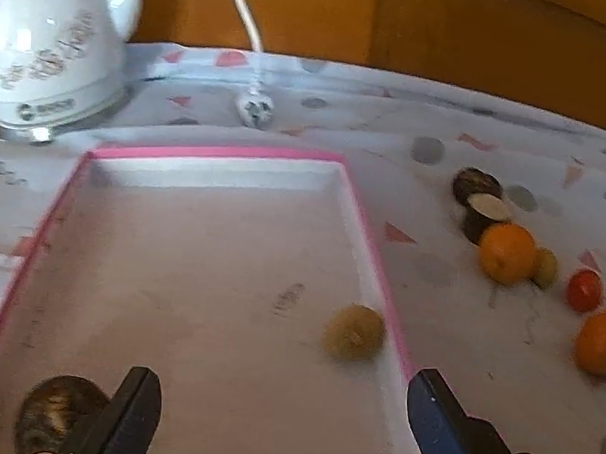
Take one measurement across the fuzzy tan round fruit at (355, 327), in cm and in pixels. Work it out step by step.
Actual span ≈ 3.0 cm
Opposite edges: (347, 363), (361, 304)
Span in the image = sqrt((361 - 347)^2 + (363 - 304)^2) = 61 px
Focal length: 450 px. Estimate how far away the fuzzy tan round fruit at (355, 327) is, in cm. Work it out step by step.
Distance from the camera = focal length * actual span / span in the image = 450 * 3.0 / 61 = 22.1 cm
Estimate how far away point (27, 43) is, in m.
0.312
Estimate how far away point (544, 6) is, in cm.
40.8
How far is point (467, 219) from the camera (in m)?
0.309
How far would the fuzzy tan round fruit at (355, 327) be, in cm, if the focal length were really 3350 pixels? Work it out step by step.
Distance from the camera = focal length * actual span / span in the image = 3350 * 3.0 / 61 = 164.8 cm
